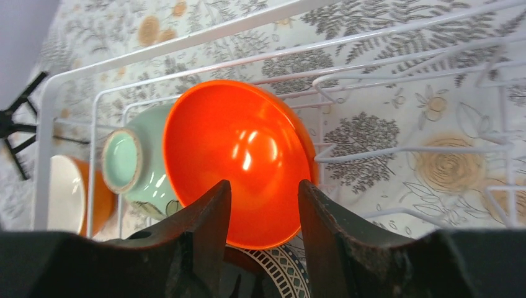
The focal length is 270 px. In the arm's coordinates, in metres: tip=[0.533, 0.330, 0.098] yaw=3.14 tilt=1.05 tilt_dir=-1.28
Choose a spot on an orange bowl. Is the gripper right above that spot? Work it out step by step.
Orange bowl: pixel (236, 139)
Spot straight below the gripper: (281, 184)
Error right in the picture ≈ -0.029 m
Error up in the picture ≈ 0.030 m
Picture right, in the arm's axes = (cos(yaw), sin(yaw)) = (cos(3.14), sin(3.14)) = (-1.000, 0.002)
Picture up, in the arm's axes = (-sin(yaw), cos(yaw)) = (-0.002, -1.000)
Move = error right × picture right + error up × picture up = -0.029 × (-1.000, 0.002) + 0.030 × (-0.002, -1.000) = (0.029, -0.030) m
Target = tip + move = (0.533, 0.330) + (0.029, -0.030) = (0.562, 0.300) m
Length of the move = √(0.029² + (-0.030)²) = 0.042 m
Lined up (within 0.02 m)? 0.042 ≥ 0.02, so no
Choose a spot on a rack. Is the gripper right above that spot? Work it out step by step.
Rack: pixel (82, 71)
Spot straight below the gripper: (281, 184)
Error right in the picture ≈ -0.143 m
Error up in the picture ≈ 0.086 m
Picture right, in the arm's axes = (cos(yaw), sin(yaw)) = (cos(3.14), sin(3.14)) = (-1.000, 0.002)
Picture up, in the arm's axes = (-sin(yaw), cos(yaw)) = (-0.002, -1.000)
Move = error right × picture right + error up × picture up = -0.143 × (-1.000, 0.002) + 0.086 × (-0.002, -1.000) = (0.143, -0.086) m
Target = tip + move = (0.533, 0.330) + (0.143, -0.086) = (0.676, 0.244) m
Length of the move = √(0.143² + (-0.086)²) = 0.167 m
Lined up (within 0.02 m)? 0.167 ≥ 0.02, so no
